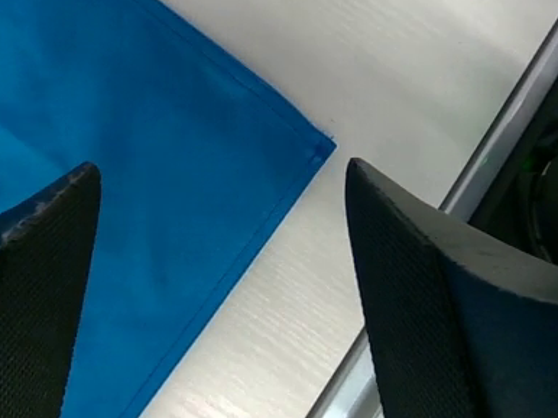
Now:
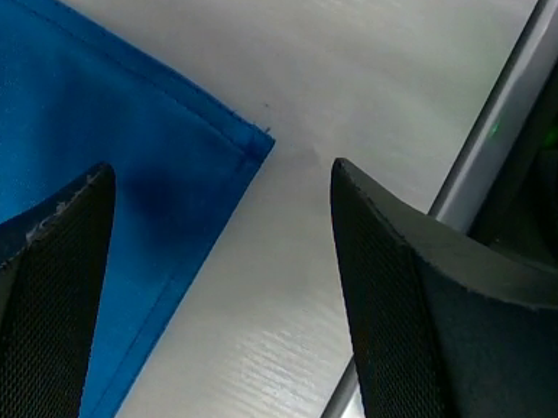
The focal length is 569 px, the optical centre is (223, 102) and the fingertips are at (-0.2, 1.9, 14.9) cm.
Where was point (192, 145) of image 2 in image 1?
[279, 142]
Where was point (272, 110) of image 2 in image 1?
[336, 124]
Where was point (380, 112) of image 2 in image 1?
[410, 133]
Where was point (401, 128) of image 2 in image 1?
[423, 146]
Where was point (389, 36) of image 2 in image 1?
[421, 81]
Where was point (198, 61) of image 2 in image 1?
[289, 83]
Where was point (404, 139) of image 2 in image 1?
[424, 155]
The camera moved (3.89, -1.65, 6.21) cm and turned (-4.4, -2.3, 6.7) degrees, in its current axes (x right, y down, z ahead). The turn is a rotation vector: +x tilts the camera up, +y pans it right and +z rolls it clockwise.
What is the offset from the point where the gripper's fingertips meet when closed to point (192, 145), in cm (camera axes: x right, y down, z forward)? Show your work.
Same point in image 1: (279, 142)
Lens distortion: small
With the camera's turn undone = (279, 142) rotated by (4.4, 2.3, -6.7) degrees = (304, 90)
Disparity in x = 304 - 192 = 112 px
Pixels from centre = 304 - 223 = 81 px
Depth = (focal length * move right - pixels from centre * move ahead) / disparity = (569 * 3.89 - 81 * 6.21) / 112 = (2213.41 - 503.01) / 112 = 1710.4 / 112 = 15.3 cm
Right of the camera = (x - centre x) * depth / focal length = (192 - 223) * 15.3 / 569 = -0.8 cm
Down from the camera = (y - centre y) * depth / focal length = (145 - 102) * 15.3 / 569 = 1.2 cm
From the fingertips = (right, down, depth) - fingertips = (-0.8, 1.2, 15.3) - (-0.2, 1.9, 14.9) = (-0.6, -0.7, 0.4) cm
Between the fingers? maybe
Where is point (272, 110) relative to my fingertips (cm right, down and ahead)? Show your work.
Same point in image 1: (336, 124)
Lens distortion: small
With the camera's turn undone = (336, 124) rotated by (4.4, 2.3, -6.7) degrees = (359, 66)
Disparity in x = 359 - 272 = 87 px
Pixels from centre = 359 - 223 = 136 px
Depth = (focal length * move right - pixels from centre * move ahead) / disparity = (569 * 3.89 - 136 * 6.21) / 87 = (2213.41 - 844.56) / 87 = 1368.85 / 87 = 15.7 cm
Right of the camera = (x - centre x) * depth / focal length = (272 - 223) * 15.7 / 569 = 1.4 cm
Down from the camera = (y - centre y) * depth / focal length = (110 - 102) * 15.7 / 569 = 0.2 cm
From the fingertips = (right, down, depth) - fingertips = (1.4, 0.2, 15.7) - (-0.2, 1.9, 14.9) = (1.6, -1.7, 0.8) cm
Between the fingers? no
